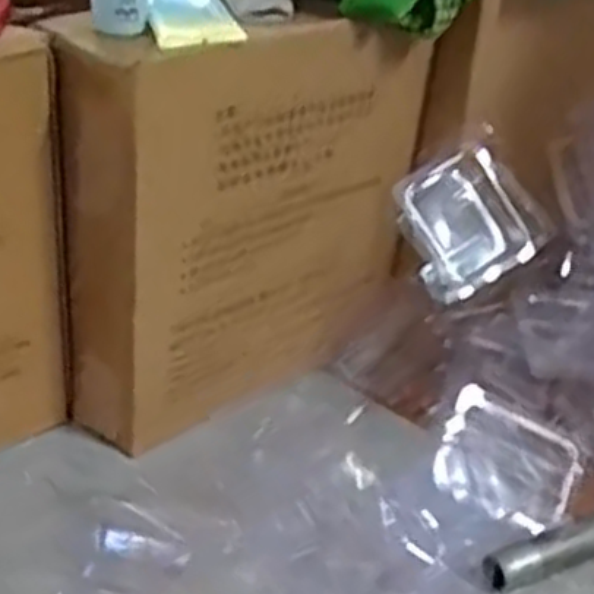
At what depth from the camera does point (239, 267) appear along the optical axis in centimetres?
72.9

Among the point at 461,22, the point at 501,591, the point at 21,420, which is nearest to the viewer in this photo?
the point at 501,591

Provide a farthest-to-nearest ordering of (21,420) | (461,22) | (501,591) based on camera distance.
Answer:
(461,22), (21,420), (501,591)

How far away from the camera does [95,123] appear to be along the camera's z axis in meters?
0.64

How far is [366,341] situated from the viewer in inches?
33.94

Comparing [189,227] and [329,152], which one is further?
[329,152]

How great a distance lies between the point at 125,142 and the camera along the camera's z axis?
61.9 centimetres

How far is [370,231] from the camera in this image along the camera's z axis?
82.5 centimetres

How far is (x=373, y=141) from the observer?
0.79 m

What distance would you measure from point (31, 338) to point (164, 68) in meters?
0.21

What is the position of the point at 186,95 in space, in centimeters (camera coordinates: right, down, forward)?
(-6.7, -11.8, 62.5)

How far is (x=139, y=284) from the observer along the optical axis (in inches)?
26.15

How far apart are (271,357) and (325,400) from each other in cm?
5.3

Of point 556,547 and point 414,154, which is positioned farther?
point 414,154

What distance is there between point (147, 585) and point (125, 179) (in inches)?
9.76

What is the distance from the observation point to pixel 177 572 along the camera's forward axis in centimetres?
60.0

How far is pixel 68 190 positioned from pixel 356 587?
315 millimetres

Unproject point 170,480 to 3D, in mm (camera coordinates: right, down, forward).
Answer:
(-87, 126, 691)

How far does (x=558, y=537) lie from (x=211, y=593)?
0.22 metres

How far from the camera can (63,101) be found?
25.77 inches

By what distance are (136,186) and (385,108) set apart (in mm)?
238

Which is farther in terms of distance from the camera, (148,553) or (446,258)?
(446,258)

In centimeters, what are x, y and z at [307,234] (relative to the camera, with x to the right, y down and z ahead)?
(0.6, -4.4, 77.7)
